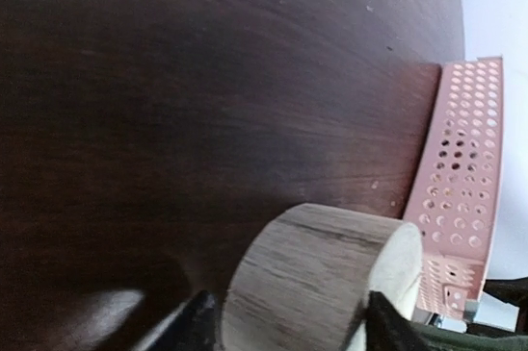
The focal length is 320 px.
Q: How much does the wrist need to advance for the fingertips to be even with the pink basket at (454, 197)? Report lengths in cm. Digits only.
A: 14.7
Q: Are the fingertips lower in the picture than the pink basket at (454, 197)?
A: yes
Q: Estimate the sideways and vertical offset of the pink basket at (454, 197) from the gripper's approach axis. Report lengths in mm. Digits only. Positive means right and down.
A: [140, 61]
